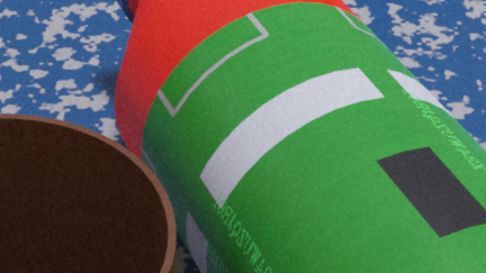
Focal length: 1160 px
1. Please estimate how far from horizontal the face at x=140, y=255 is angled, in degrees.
88
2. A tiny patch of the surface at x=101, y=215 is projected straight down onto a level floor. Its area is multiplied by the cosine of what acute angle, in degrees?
88
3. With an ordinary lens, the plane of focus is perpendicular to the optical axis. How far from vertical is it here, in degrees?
39
